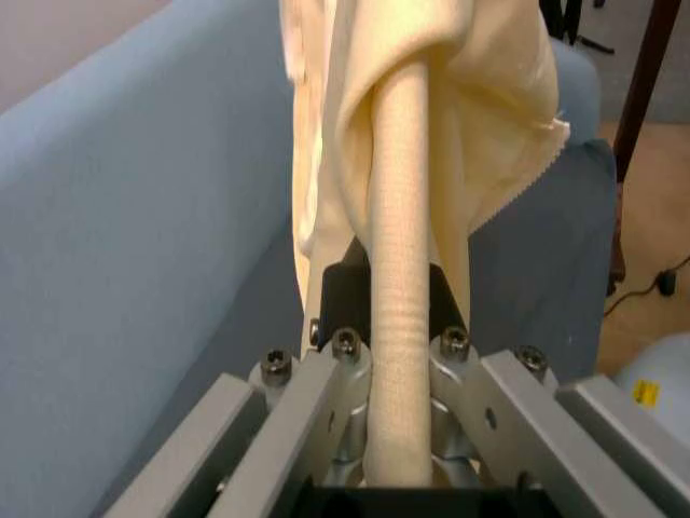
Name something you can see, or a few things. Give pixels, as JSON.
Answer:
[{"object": "yellow-orange plastic hanger", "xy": [400, 217]}]

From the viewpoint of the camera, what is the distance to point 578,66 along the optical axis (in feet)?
2.026

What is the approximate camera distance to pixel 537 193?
24.78 inches

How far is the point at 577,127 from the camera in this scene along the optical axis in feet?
2.153

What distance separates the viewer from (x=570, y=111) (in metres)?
0.645
